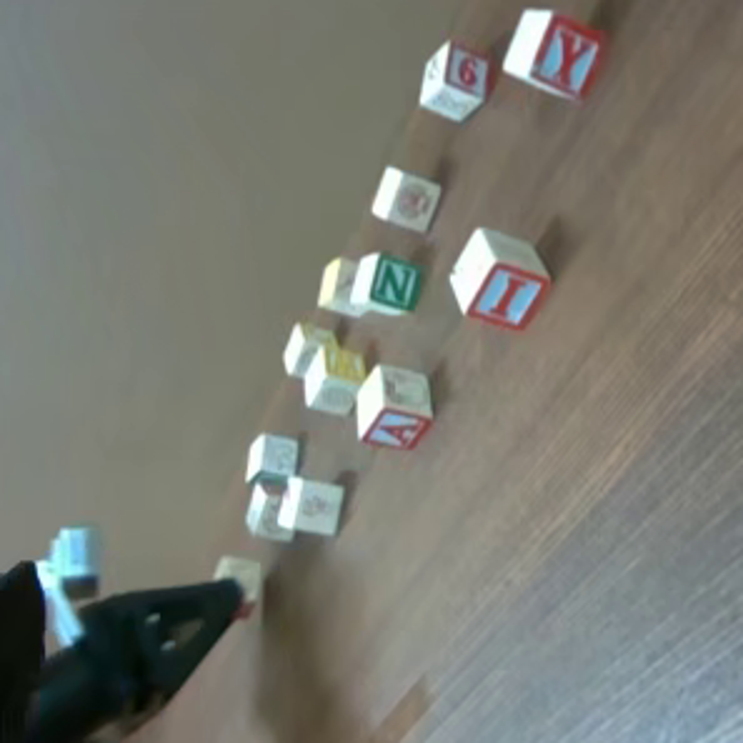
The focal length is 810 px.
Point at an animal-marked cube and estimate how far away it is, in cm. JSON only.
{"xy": [499, 273], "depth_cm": 33.6}
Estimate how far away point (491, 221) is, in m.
0.412
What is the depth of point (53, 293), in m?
0.627
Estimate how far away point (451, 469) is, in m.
0.380
